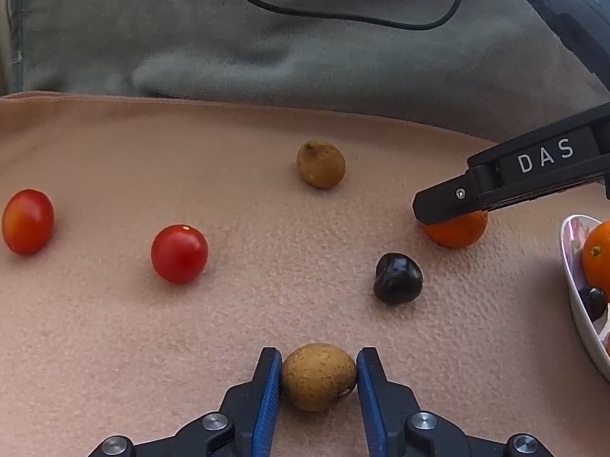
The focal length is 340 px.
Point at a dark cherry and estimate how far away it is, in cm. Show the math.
Pixel: (397, 274)
Endpoints: (398, 253), (398, 304)
Span in pixels = 304 - 253 = 51 px
Real span ≈ 2.3 cm
Distance from the camera = focal length × real span / span in pixels = 340 × 2.3 / 51 = 15.3 cm
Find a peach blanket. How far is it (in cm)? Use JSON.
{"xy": [71, 362], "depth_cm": 10.3}
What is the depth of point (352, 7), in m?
0.170
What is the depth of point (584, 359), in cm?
16.0
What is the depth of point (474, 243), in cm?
19.8
